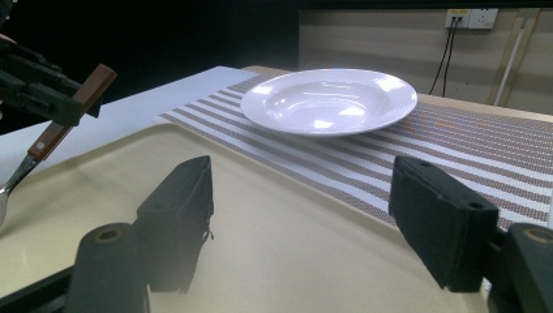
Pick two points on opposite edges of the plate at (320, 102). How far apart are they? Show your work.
True span ≈ 20.3 cm
Opposite edges: (241, 102), (416, 102)
Span in the image = 416 - 241 = 175 px
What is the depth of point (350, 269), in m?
0.179
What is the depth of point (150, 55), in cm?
88.2
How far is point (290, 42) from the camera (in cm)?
135.1
